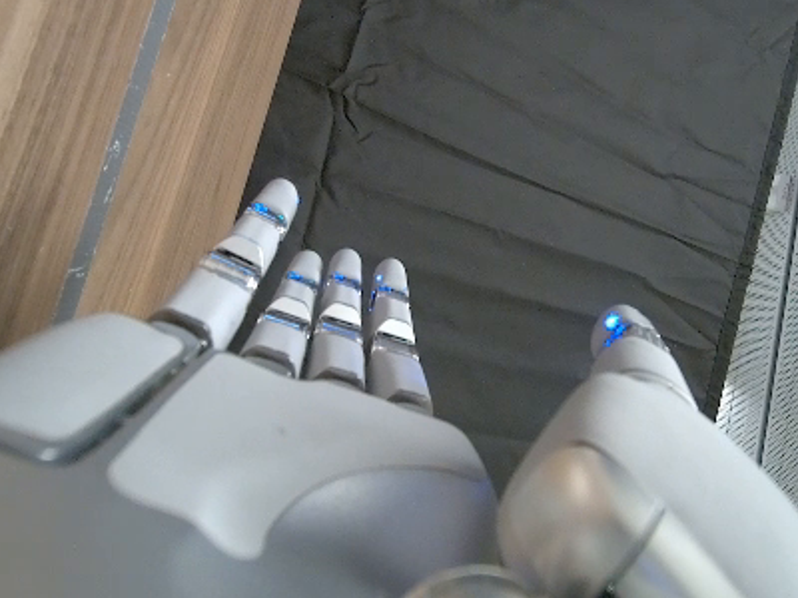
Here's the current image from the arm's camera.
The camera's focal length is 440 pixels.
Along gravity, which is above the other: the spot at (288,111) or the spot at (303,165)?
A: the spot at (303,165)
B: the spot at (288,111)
A
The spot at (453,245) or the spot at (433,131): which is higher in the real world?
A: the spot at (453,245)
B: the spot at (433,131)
A
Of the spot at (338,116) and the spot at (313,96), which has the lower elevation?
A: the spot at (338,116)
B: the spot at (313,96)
B
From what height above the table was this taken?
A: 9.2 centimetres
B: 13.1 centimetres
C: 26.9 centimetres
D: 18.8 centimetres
B
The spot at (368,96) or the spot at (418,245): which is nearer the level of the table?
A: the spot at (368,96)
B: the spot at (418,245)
A
